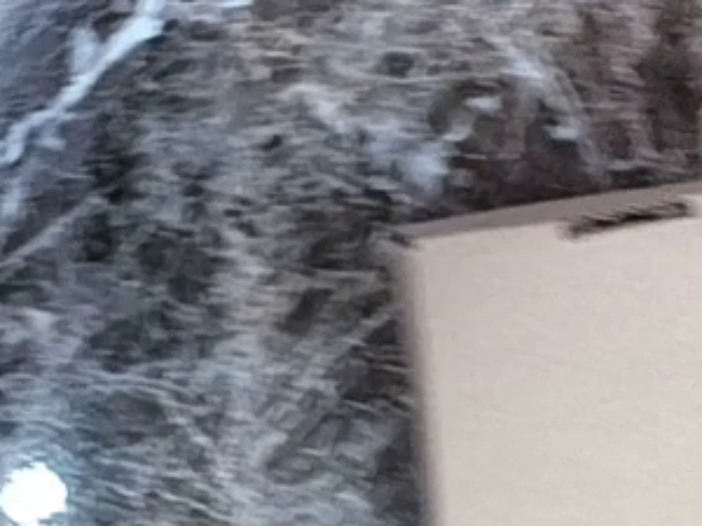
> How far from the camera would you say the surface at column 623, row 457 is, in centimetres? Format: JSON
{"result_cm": 15.9}
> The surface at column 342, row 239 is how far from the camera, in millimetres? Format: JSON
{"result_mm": 207}
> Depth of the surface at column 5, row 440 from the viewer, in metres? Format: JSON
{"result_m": 0.204}
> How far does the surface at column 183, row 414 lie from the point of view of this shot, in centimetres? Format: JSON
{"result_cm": 20.6}
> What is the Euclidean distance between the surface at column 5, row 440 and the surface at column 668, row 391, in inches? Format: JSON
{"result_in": 6.6}
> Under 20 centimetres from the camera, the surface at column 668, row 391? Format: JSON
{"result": true}
